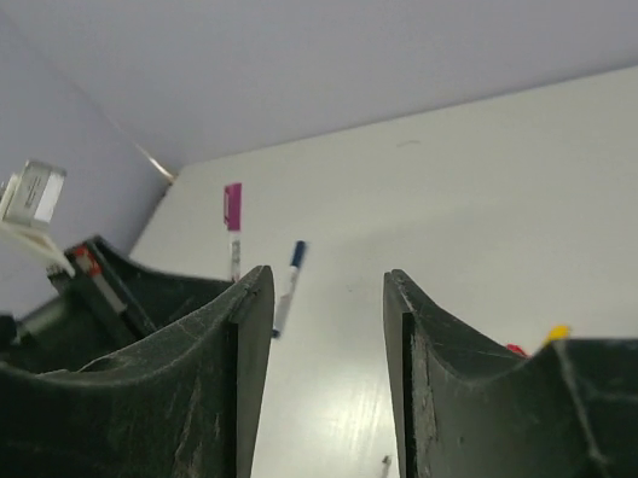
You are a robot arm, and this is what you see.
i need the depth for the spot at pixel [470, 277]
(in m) 0.50
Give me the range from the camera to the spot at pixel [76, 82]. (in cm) 86
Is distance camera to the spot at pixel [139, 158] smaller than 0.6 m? nope
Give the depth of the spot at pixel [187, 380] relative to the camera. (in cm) 7
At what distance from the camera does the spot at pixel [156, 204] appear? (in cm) 99
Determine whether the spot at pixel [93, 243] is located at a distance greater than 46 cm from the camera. nope
